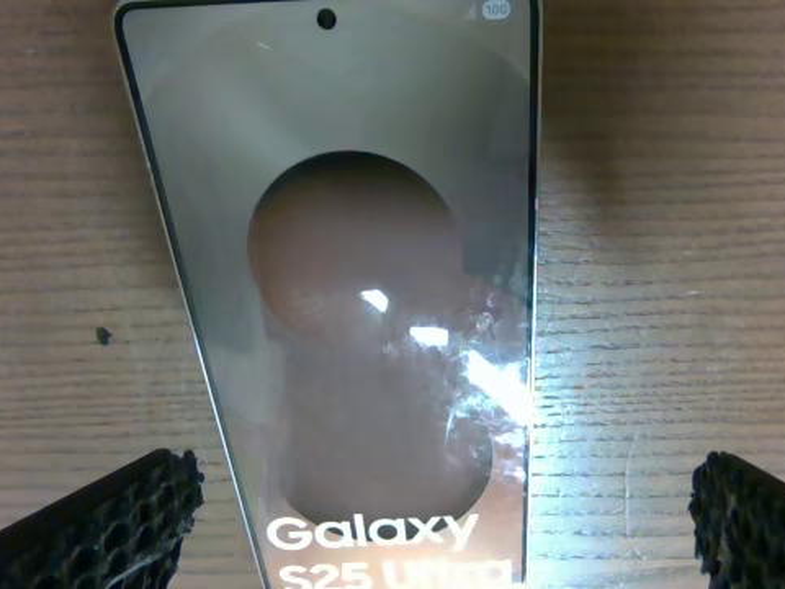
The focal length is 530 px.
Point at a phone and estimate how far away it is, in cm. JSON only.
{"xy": [336, 113], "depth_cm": 10.1}
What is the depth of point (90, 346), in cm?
12.7
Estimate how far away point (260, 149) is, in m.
0.10
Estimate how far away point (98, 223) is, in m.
0.12
